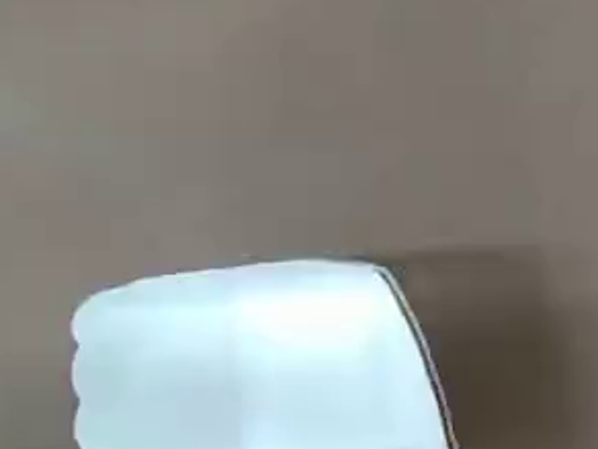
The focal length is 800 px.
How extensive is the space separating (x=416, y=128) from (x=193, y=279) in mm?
63

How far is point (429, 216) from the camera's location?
7.46 inches

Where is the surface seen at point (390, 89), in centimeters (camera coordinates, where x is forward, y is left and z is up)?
(19.3, -2.2, 3.3)

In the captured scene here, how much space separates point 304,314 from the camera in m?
0.173

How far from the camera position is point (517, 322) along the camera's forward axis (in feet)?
0.594

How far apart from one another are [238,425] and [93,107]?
0.099 meters

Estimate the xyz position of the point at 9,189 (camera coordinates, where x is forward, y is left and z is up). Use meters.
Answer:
(0.243, 0.081, 0.010)

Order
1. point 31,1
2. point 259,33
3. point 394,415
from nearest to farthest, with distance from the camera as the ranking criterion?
point 394,415
point 259,33
point 31,1

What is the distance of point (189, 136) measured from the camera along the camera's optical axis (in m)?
0.217

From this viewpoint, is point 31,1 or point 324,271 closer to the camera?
point 324,271

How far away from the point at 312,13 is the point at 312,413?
0.097 metres

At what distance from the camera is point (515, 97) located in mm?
180

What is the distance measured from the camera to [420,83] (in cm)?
18.9

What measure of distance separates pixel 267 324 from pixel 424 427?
41 mm

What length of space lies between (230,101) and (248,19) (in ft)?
0.069

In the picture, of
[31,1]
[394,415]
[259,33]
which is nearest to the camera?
[394,415]

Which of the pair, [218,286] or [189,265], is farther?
[189,265]

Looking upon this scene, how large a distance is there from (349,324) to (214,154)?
0.222 ft

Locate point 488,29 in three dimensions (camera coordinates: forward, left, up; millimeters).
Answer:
(182, -44, 45)

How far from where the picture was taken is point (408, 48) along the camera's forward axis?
0.624 ft

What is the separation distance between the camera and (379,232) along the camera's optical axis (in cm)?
19.5

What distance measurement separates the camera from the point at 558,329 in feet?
0.581
